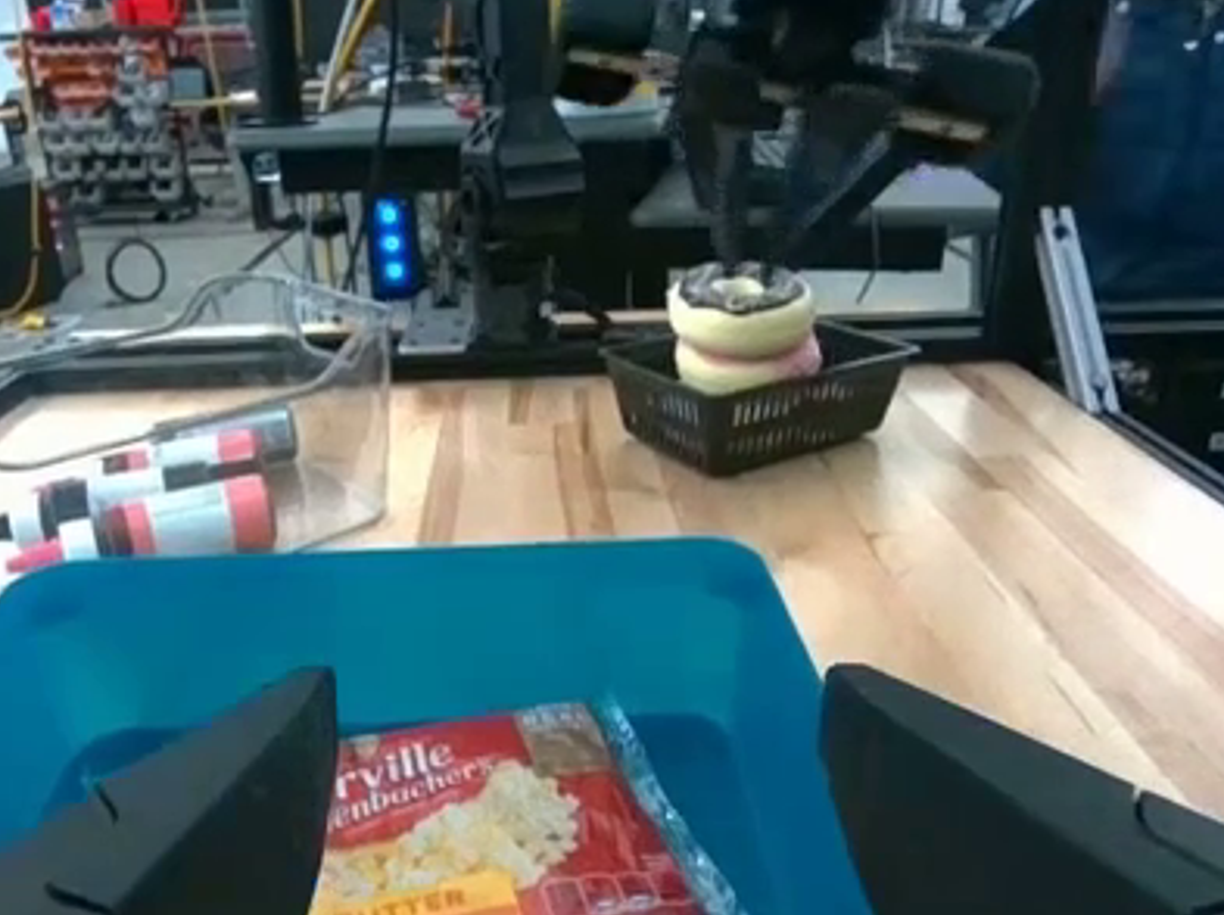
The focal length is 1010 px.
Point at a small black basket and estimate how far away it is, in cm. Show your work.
Pixel: (783, 421)
Edge pixels: (618, 410), (892, 392)
Size in the image = sqrt((892 - 618)**2 + (410 - 392)**2) = 275 px
True size ~ 15.7 cm
Depth = focal length * true size / size in the image = 1010 * 15.7 / 275 = 57.7 cm
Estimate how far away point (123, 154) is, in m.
5.151
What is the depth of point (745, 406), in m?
0.542
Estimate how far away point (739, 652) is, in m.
0.345
